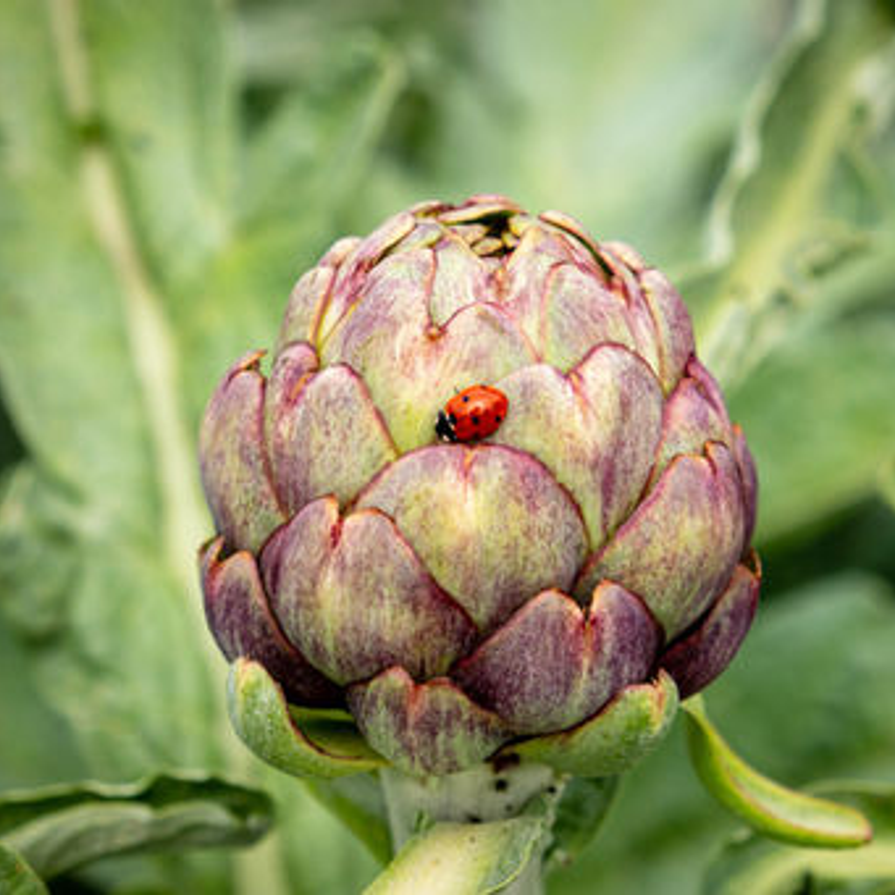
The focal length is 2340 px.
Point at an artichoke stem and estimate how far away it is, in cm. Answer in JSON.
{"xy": [471, 804], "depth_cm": 25.8}
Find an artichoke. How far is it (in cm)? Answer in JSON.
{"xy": [473, 528], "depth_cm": 23.3}
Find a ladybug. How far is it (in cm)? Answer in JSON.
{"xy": [471, 413], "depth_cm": 23.3}
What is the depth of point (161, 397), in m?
0.362
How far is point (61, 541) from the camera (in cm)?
33.9
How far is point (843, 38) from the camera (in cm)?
36.5
